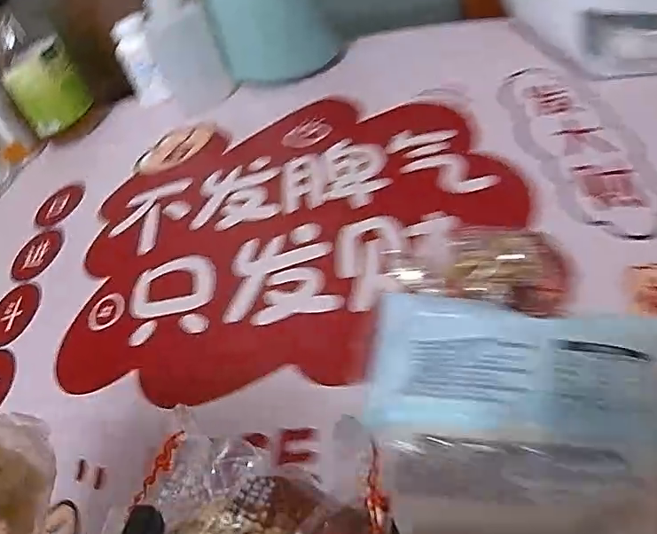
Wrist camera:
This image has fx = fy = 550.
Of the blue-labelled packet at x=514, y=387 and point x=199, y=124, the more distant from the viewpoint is point x=199, y=124.
